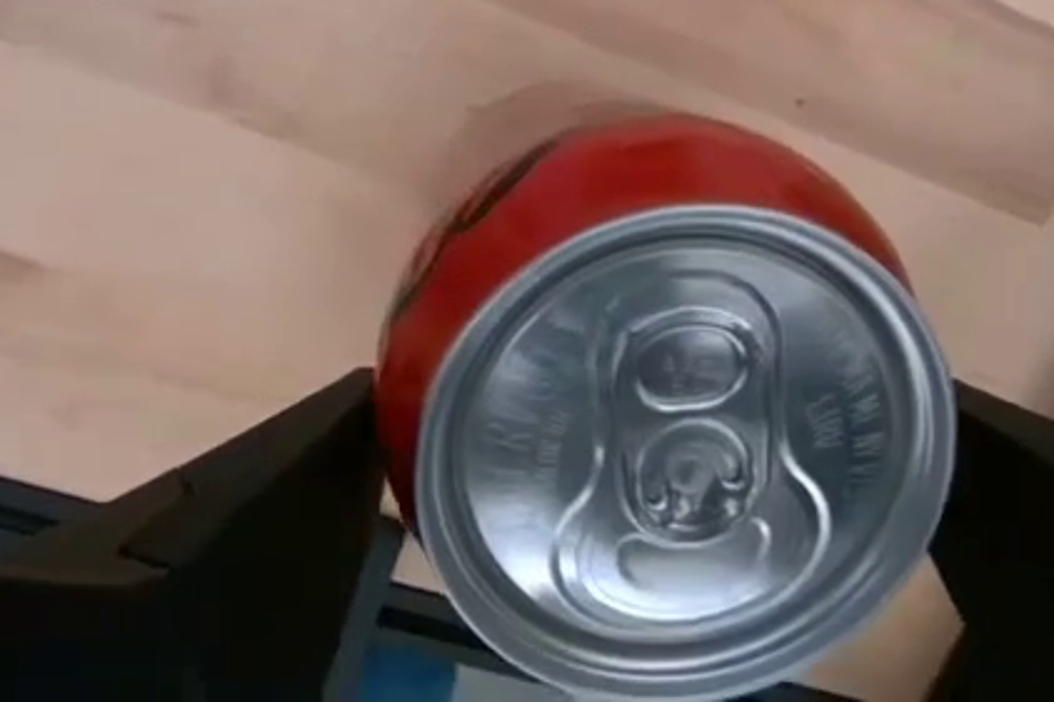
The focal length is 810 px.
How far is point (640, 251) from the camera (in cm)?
6.2
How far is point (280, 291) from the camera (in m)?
0.187
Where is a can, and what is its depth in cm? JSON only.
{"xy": [665, 378], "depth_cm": 6.6}
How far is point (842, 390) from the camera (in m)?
0.066
